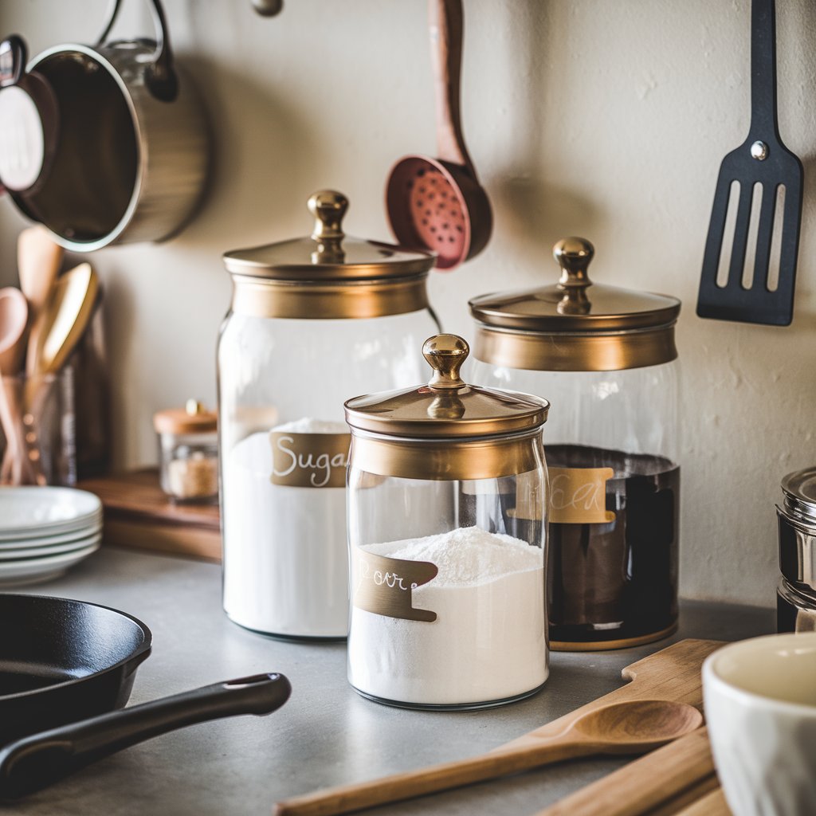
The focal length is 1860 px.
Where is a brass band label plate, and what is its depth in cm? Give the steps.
Pixel: (390, 585)
Endpoints: (351, 570), (436, 613)
Apparent size = sqrt((436 - 351)^2 + (613 - 570)^2) = 95 px
Real size: about 5.2 cm
Depth = focal length * real size / apparent size = 1860 * 5.2 / 95 = 101.8 cm
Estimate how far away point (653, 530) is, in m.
1.12
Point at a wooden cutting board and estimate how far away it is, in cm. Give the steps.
Pixel: (644, 685)
Endpoints: (496, 749), (723, 645)
Apparent size = sqrt((723 - 496)^2 + (749 - 645)^2) = 250 px
Real size: about 14.1 cm
Depth = focal length * real size / apparent size = 1860 * 14.1 / 250 = 104.9 cm
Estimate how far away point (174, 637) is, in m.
1.16
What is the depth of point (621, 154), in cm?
120.8
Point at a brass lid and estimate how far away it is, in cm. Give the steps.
Pixel: (328, 252)
Endpoints: (224, 256), (433, 253)
Apparent size = sqrt((433 - 224)^2 + (256 - 253)^2) = 209 px
Real size: about 12.7 cm
Depth = focal length * real size / apparent size = 1860 * 12.7 / 209 = 113.0 cm
